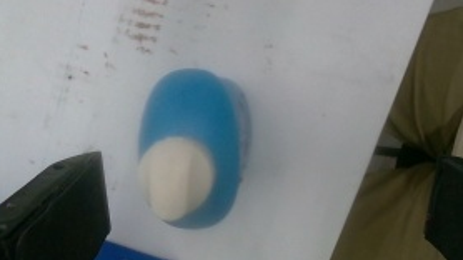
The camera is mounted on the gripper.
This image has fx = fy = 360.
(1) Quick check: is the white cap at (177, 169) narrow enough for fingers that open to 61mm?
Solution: Yes
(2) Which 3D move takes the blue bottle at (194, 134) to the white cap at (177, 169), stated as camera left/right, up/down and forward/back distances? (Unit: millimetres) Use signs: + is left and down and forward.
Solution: 5, 15, -19
